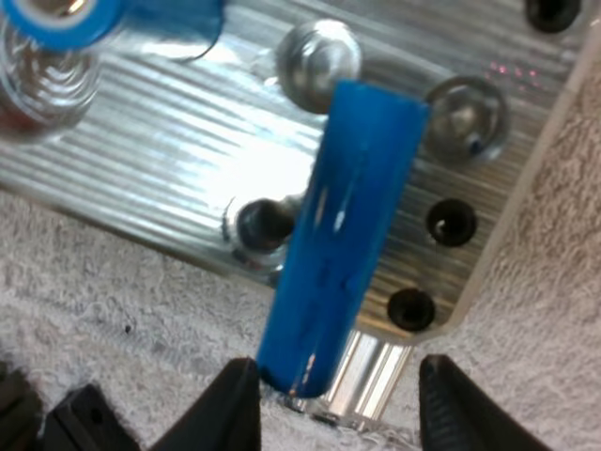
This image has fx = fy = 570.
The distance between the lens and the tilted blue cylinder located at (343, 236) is 11.0 cm.
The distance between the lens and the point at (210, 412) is 8.4 cm.
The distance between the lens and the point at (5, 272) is 20.6 cm.
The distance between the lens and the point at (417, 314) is 12.9 cm.
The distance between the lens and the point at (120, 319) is 20.5 cm.
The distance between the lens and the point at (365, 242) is 11.1 cm.
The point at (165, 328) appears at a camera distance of 20.4 cm.
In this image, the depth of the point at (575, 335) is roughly 18.6 cm.
